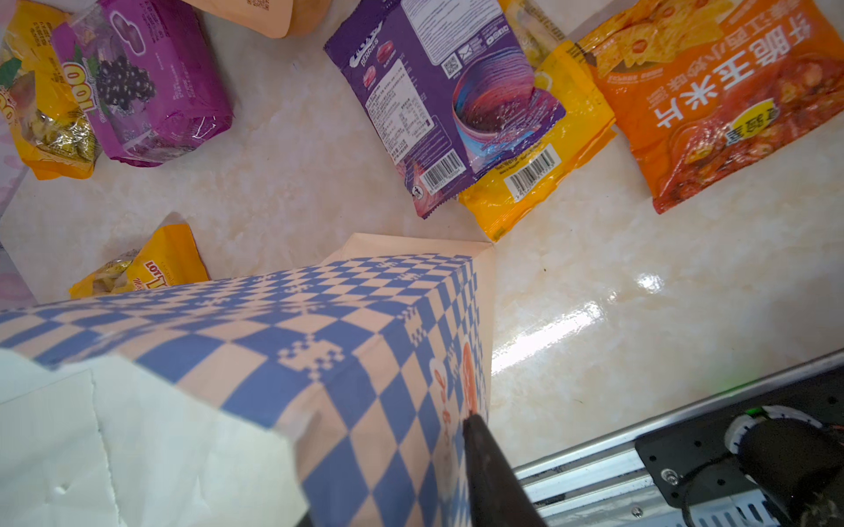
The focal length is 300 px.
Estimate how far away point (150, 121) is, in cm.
31.6
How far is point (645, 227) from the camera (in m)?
0.261
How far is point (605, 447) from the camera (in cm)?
30.3
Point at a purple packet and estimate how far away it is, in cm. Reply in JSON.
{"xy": [447, 91], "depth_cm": 21.9}
